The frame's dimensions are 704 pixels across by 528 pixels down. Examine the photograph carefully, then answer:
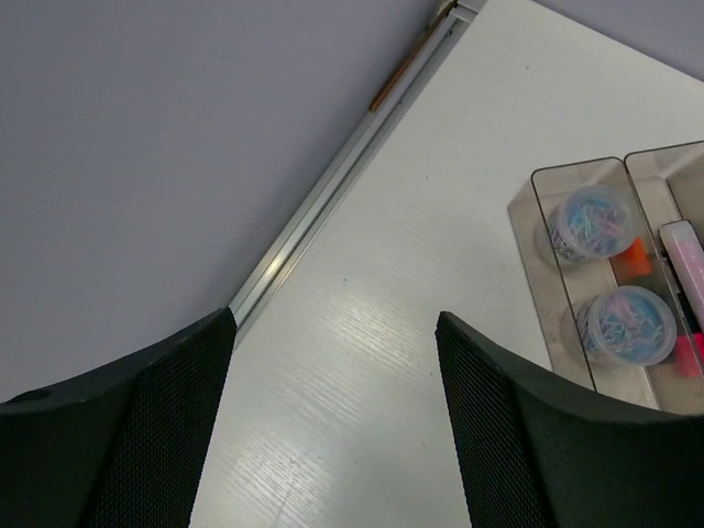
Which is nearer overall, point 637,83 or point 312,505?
point 312,505

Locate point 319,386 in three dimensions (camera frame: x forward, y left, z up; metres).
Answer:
(0.359, 0.026, -0.100)

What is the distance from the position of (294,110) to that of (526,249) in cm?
23.1

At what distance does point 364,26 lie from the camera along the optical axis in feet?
1.185

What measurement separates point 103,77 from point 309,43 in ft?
0.534

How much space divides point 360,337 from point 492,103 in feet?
0.873

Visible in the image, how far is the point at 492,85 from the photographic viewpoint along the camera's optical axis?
434 mm

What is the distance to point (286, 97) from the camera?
0.308 meters

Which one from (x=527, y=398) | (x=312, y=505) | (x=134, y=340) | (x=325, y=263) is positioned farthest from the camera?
(x=325, y=263)

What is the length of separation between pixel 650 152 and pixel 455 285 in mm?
195

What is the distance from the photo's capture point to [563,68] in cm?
43.6

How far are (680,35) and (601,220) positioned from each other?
24.0cm

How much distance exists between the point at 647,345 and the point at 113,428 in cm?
35.5

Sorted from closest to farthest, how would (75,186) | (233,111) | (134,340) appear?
(75,186) → (233,111) → (134,340)

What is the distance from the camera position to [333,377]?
361 millimetres

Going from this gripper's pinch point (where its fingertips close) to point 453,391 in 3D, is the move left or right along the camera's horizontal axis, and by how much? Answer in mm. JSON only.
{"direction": "right", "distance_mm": 36}

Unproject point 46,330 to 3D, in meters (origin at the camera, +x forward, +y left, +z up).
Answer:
(0.221, 0.158, -0.033)

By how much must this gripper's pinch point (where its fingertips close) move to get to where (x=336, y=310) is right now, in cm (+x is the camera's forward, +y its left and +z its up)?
(22.7, 0.7, -2.1)

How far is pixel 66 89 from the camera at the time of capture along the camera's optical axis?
6.45 inches

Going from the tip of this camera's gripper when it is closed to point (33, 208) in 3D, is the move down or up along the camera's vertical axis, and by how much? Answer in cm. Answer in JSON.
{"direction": "up", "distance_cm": 4.2}

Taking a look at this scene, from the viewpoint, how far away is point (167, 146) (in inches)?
9.04

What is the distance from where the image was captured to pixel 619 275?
36.2cm

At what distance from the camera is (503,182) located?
0.405 meters

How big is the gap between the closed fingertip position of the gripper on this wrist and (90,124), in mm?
134

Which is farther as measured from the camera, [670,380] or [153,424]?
[670,380]

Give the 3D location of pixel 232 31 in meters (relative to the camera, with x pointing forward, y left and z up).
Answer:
(0.226, 0.062, 0.125)

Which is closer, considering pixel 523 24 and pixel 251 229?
pixel 251 229
